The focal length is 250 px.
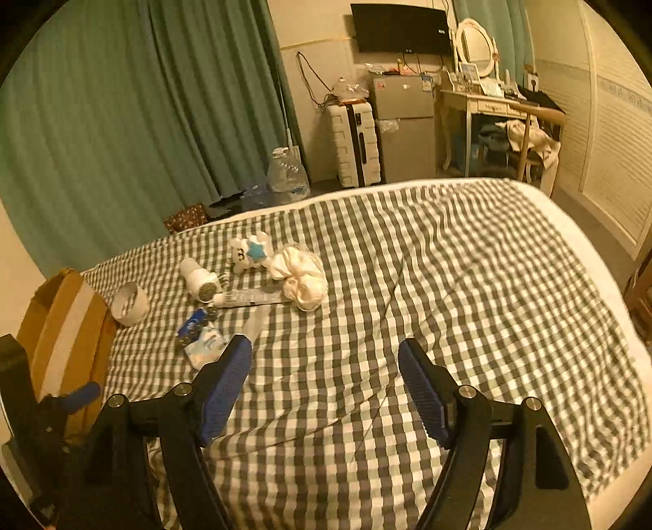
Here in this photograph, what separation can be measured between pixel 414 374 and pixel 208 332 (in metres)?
0.249

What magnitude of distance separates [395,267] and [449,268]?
67mm

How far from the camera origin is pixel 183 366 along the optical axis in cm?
26.1

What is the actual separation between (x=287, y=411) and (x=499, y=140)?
154.5 cm

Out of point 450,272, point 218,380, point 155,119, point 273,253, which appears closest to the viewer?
point 218,380

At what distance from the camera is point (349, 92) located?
119.0 cm

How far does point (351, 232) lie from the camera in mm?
337

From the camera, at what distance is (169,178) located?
55.02 inches

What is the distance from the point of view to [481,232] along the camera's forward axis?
0.303 m

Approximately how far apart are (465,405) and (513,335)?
207mm

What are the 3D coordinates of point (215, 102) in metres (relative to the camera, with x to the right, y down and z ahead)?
(-0.818, -1.275, 1.414)

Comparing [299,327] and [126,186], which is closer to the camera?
[299,327]

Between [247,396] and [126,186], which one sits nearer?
[247,396]

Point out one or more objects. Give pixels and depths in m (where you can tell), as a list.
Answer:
- pale sachet [205,347]: 0.256 m
- white bottle [198,280]: 0.310 m
- cardboard box [60,326]
- checked bed [469,285]: 0.254 m
- thin tube [252,299]: 0.301 m
- small plush toy [249,252]: 0.327 m

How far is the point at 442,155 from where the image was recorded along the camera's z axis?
1603mm

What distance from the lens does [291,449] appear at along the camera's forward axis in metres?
0.180

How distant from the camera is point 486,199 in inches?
13.43

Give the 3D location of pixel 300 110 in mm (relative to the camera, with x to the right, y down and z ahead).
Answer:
(-179, -1165, 1508)
